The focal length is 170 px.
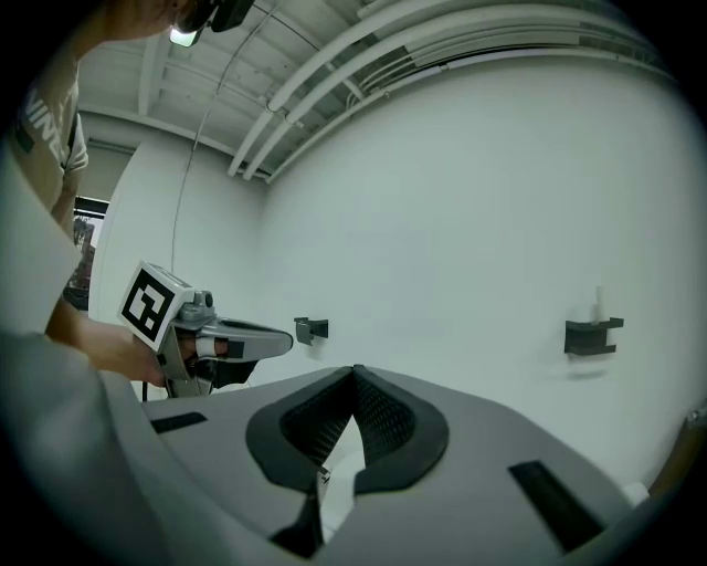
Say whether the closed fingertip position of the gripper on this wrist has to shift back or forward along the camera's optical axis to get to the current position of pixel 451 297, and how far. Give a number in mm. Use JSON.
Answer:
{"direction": "forward", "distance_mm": 406}

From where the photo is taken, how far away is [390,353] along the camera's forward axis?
0.62 m

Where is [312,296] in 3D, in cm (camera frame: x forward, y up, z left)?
(94.0, -5.9, 24.2)

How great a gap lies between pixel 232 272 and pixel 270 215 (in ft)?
2.20

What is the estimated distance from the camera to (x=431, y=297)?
55.4cm

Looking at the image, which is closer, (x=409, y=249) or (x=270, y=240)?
(x=409, y=249)

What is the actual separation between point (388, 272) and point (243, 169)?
1871mm

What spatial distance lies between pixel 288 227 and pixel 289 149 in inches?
44.04

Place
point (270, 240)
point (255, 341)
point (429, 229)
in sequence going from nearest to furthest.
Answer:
point (255, 341) → point (429, 229) → point (270, 240)

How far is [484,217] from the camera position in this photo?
18.02 inches

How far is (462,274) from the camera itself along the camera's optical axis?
497mm

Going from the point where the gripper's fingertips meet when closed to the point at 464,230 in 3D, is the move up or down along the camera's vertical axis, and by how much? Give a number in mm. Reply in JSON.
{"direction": "up", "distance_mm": 246}

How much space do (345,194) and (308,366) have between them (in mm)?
1011

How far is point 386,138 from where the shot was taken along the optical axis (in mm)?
726

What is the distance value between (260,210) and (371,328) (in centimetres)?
179.8

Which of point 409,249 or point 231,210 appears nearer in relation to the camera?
point 409,249

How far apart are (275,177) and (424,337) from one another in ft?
6.54

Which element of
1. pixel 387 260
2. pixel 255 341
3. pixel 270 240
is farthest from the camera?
pixel 270 240

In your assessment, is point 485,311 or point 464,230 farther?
point 464,230

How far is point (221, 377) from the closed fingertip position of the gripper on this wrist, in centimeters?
18.7

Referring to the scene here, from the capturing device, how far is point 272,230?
4.551ft

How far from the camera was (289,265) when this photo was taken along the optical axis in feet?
3.68

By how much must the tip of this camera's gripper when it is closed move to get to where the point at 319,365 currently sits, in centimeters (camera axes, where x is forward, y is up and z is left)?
(75.0, -37.8, 18.2)

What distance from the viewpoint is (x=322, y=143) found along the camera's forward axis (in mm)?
1092

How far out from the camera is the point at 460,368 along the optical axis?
0.47m

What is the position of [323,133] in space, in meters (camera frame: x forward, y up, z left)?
(1.020, 1.193, 0.243)

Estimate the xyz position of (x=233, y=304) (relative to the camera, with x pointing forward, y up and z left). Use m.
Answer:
(1.399, -0.172, 1.158)
